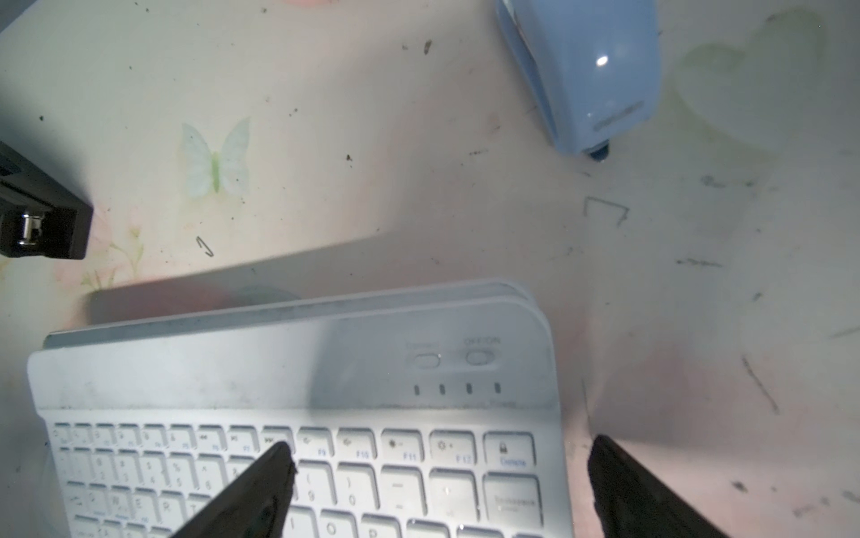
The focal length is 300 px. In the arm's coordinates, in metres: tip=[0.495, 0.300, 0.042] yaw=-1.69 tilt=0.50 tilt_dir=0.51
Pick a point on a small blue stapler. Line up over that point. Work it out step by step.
Small blue stapler: pixel (592, 75)
Spot straight below the gripper: (435, 451)
Offset right in the image ≈ 0.039 m
Offset up in the image ≈ 0.095 m
Image right, in the arm's axes = (cos(yaw), sin(yaw)) = (cos(-1.69), sin(-1.69)) = (-0.119, -0.993)
Image up, in the arm's axes = (-sin(yaw), cos(yaw)) = (0.993, -0.119)
Move = offset right × image right + offset up × image up = 0.039 × (-0.119, -0.993) + 0.095 × (0.993, -0.119) = (0.090, -0.050) m
Target = tip + move = (0.495, 0.300) + (0.090, -0.050) = (0.585, 0.250) m
Distance to move = √(0.090² + (-0.050)²) = 0.103 m
Already lined up (within 0.02 m)? 0.103 ≥ 0.02, so no
